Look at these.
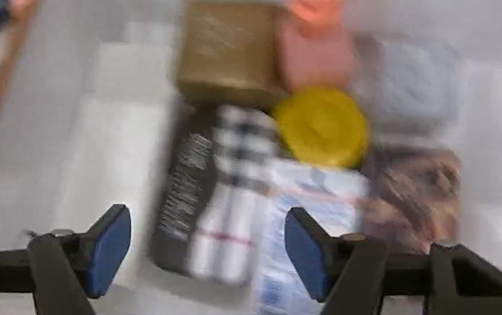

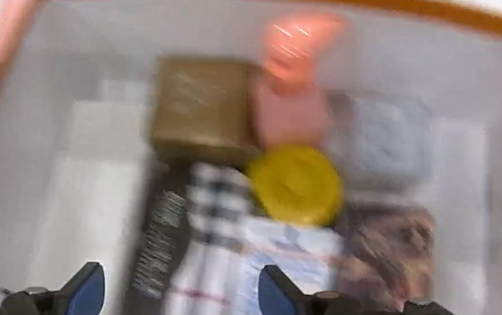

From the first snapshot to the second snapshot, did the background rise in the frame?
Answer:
no
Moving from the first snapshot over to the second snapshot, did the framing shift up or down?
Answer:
up
